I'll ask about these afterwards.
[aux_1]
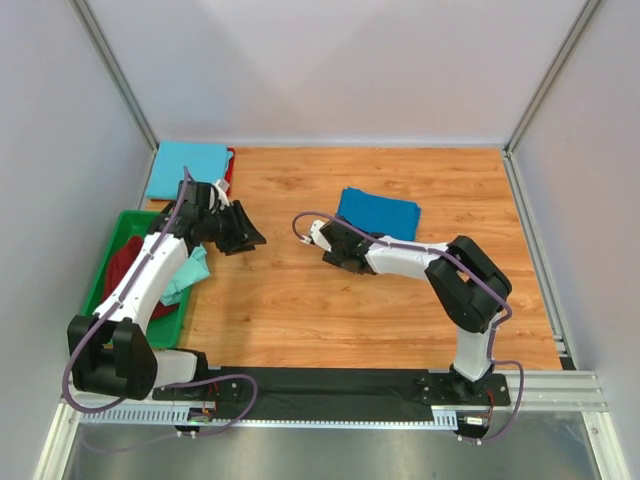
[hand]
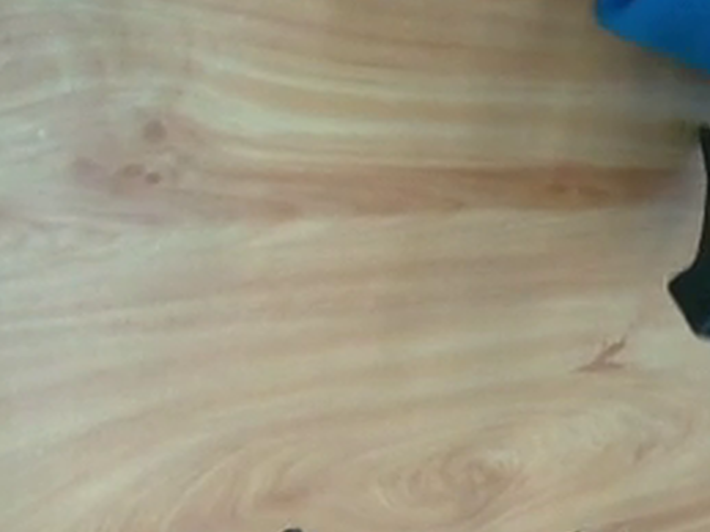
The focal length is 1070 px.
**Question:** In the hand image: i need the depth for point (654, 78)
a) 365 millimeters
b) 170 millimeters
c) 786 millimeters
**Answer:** a

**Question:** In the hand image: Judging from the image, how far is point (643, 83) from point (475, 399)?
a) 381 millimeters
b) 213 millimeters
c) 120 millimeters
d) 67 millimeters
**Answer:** c

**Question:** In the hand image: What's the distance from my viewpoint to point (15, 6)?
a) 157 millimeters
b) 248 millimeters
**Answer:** b

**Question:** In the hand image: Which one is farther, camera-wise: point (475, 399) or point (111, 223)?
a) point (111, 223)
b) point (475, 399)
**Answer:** b

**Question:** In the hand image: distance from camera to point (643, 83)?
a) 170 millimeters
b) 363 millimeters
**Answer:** b

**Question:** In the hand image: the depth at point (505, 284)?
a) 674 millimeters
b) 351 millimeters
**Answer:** b

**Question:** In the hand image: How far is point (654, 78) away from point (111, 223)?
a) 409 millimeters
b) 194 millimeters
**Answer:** b

